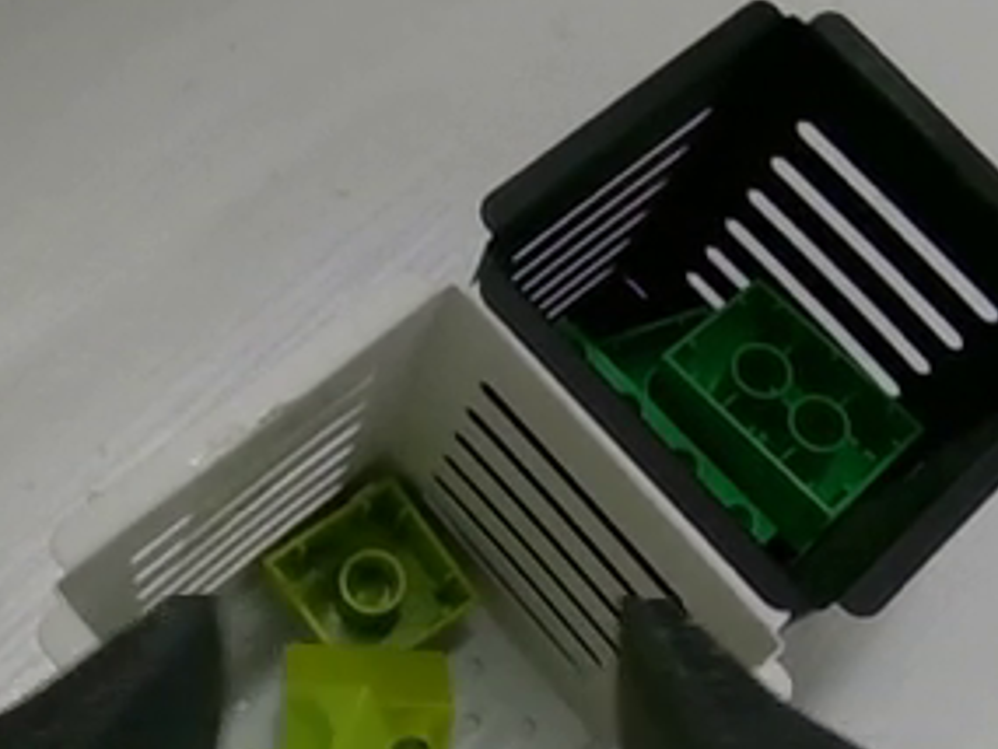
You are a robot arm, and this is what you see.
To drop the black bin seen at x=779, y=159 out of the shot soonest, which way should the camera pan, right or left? Left
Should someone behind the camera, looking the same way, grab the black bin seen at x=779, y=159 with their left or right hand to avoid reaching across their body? Right
